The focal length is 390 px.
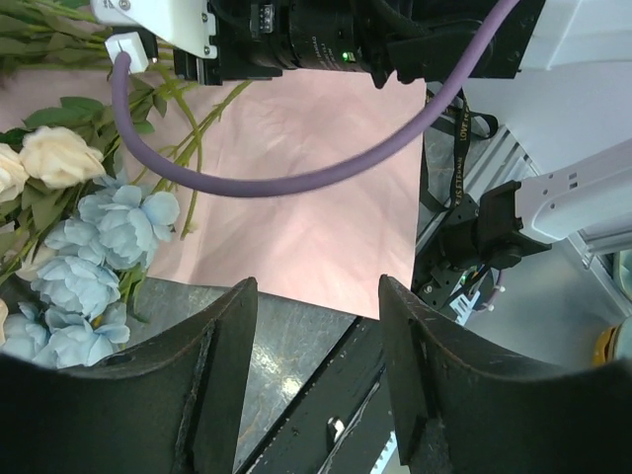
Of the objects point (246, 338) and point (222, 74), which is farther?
point (222, 74)

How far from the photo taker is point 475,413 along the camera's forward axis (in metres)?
0.057

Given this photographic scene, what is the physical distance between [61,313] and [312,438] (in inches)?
10.34

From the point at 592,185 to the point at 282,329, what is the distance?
33.0cm

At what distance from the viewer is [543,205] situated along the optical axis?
0.391 metres

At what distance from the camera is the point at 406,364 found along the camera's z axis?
10.2 cm

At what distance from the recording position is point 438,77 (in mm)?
219

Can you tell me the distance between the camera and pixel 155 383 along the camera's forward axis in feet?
0.195

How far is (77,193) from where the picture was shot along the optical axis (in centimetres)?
30.2

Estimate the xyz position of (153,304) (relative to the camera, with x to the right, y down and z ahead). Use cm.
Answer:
(-15.7, 6.1, 35.8)

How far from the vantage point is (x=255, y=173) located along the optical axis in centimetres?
43.5

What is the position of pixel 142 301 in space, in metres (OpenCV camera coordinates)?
(-0.165, 0.058, 0.354)

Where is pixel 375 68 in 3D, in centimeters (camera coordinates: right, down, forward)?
(3.4, -10.6, 24.0)

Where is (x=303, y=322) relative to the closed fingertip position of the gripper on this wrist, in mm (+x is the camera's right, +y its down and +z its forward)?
(-18, 74, 277)

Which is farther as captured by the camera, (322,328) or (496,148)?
(496,148)

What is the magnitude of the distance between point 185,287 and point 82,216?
11.3cm

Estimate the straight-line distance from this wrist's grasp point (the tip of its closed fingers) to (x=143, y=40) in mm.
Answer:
180

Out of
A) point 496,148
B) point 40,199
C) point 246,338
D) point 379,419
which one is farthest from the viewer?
point 496,148

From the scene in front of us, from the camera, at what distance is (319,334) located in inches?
17.02

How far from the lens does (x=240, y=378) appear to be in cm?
11.8

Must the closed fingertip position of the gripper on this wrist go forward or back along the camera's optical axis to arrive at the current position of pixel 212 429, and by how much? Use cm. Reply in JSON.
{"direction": "back", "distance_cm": 6.0}

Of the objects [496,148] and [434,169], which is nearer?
[434,169]

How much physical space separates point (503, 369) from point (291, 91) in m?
0.480

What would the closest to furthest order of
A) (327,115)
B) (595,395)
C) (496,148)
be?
(595,395) < (327,115) < (496,148)

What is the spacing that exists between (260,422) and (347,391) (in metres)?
0.102

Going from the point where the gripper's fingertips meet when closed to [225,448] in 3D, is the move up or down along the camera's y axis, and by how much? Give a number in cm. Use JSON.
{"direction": "down", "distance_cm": 3.7}

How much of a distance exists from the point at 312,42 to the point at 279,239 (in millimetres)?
222
